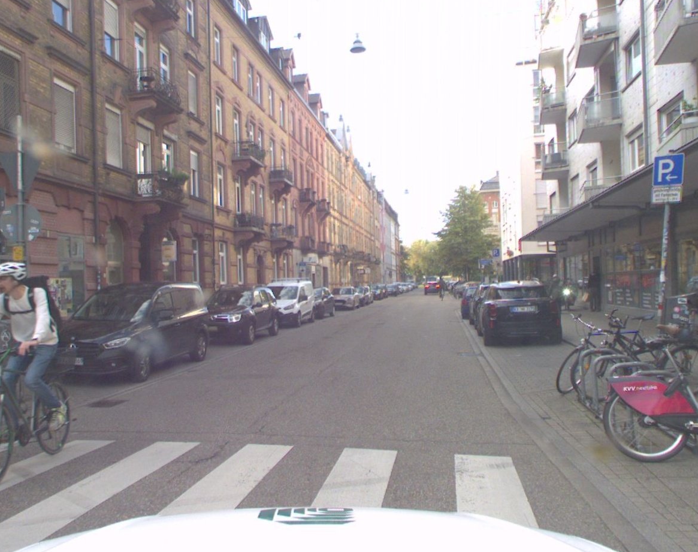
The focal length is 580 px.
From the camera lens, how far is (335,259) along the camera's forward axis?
56.9 m

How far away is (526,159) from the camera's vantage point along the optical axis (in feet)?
151

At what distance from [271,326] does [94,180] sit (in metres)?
7.03

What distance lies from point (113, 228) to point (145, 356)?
1021 centimetres

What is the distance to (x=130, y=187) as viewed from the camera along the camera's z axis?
18.9 m

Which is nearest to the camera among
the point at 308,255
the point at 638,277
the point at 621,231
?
the point at 638,277

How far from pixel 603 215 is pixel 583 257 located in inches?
271

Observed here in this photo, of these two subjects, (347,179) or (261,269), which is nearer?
(261,269)

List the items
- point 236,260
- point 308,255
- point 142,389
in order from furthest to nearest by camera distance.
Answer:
point 308,255, point 236,260, point 142,389

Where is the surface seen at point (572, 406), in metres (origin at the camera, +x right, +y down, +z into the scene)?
(2.67, 1.57, 7.35)

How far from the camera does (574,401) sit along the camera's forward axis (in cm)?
758

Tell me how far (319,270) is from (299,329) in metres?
29.1

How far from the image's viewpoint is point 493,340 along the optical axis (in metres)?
14.6

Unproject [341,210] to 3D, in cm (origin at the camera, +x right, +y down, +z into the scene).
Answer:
(-125, -679, 6202)

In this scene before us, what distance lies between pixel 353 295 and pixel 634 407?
31.8 metres

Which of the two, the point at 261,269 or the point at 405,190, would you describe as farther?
the point at 405,190

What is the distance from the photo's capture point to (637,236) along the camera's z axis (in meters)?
20.0

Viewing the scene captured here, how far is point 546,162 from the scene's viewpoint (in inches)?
1104

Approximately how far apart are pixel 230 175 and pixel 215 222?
10.8 feet

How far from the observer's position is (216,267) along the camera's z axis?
26.5 meters

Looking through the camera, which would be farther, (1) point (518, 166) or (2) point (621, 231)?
(1) point (518, 166)

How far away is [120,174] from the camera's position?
18.3 metres

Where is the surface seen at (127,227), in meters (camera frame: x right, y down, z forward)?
(-7.45, -1.59, 18.75)
